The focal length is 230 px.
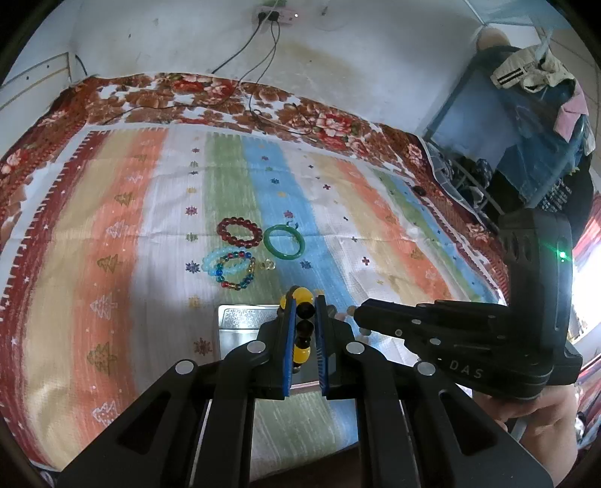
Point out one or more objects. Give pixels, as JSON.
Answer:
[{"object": "pale bead bracelet", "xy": [344, 317]}]

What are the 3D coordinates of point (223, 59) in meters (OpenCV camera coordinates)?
(-0.358, -0.830, 0.717)

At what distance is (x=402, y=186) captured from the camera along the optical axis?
91.5 cm

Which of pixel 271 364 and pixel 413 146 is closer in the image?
pixel 271 364

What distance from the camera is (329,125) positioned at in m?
0.925

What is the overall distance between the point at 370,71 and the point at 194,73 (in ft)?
2.869

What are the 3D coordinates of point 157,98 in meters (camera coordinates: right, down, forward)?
(-0.534, -0.545, 0.581)

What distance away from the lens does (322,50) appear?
79.1 centimetres

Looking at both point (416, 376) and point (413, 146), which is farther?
point (413, 146)

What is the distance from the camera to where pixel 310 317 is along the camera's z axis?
119mm

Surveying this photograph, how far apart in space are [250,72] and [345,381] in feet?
3.787

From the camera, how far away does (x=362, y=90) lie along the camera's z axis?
3.285 feet

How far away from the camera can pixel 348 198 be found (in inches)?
24.00

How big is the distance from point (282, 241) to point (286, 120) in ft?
2.188

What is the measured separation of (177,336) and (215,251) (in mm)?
147

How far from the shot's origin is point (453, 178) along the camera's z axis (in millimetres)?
1298

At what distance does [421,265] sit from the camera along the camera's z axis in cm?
54.3

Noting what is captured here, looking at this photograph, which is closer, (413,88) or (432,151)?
(413,88)
